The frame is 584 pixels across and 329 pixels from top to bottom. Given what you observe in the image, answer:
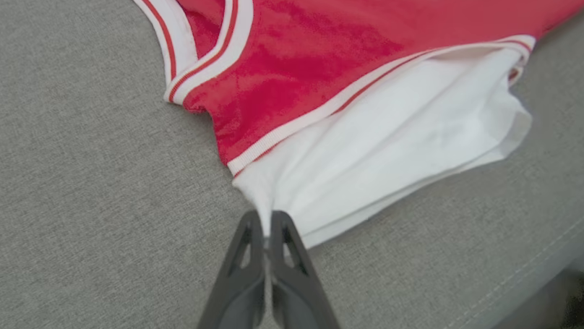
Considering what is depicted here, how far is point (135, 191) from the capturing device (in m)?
0.191

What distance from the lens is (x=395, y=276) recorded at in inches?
7.23

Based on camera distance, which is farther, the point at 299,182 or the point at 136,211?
the point at 136,211

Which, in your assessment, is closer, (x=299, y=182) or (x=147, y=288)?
(x=299, y=182)

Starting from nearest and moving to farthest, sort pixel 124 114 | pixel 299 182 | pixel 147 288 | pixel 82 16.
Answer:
pixel 299 182 → pixel 147 288 → pixel 124 114 → pixel 82 16

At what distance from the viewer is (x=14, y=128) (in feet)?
0.665

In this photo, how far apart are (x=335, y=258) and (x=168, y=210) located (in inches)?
3.67

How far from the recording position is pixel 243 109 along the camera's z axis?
0.664 feet

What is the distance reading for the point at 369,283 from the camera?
181 millimetres

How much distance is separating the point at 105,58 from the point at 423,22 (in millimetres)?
205

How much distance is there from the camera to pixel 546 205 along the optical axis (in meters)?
0.211

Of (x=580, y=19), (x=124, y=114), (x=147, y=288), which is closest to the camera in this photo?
(x=147, y=288)

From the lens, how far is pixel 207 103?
203mm

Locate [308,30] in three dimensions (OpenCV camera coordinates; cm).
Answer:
(1.0, -8.1, 22.5)

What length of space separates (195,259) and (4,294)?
97 millimetres

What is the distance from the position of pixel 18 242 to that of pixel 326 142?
0.553 feet

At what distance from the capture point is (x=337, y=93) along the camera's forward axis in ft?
0.664

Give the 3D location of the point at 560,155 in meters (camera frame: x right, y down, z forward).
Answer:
(0.169, -0.005, 0.227)

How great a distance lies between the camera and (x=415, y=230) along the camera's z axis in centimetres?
19.5

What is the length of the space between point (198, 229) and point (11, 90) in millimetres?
151

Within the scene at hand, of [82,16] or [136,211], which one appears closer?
[136,211]

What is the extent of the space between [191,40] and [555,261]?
0.253 meters

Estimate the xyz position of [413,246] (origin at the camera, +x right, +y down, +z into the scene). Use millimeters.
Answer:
(66, 44, 191)
